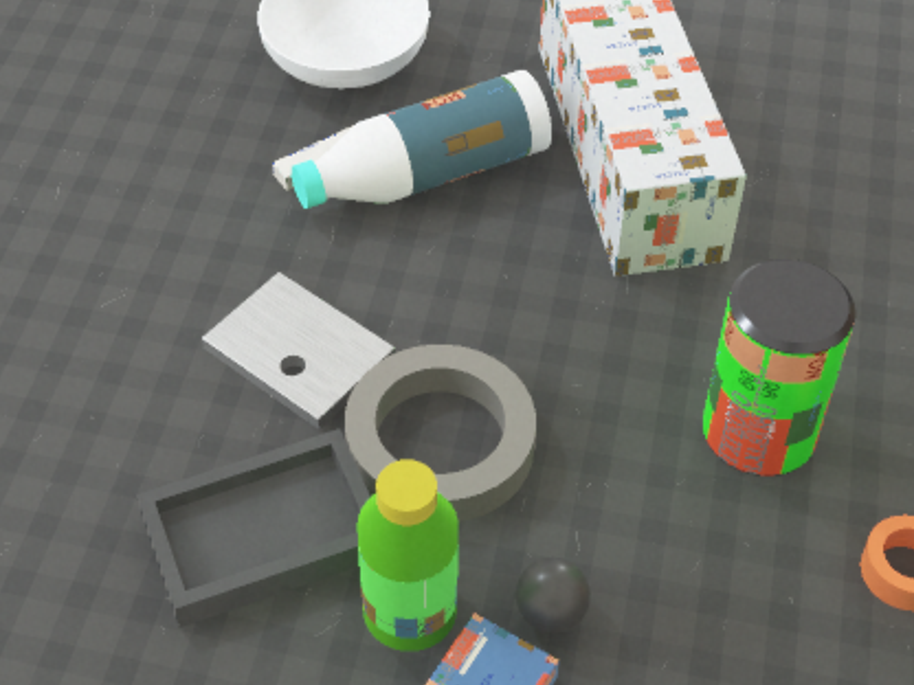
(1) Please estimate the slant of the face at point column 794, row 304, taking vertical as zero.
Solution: ~90°
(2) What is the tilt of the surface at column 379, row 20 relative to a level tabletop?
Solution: ~32°
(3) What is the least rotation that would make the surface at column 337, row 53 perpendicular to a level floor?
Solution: ~90°
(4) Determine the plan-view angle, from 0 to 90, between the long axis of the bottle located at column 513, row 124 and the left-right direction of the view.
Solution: ~25°
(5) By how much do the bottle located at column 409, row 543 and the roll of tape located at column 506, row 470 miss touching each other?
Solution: ~3.0 cm
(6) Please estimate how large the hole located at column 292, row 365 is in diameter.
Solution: ~1.6 cm
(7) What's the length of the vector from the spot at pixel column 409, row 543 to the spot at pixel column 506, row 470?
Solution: ~13.0 cm
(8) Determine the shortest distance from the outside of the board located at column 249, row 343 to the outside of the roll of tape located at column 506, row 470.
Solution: ~0.6 cm
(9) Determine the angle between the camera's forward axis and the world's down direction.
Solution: ~39°
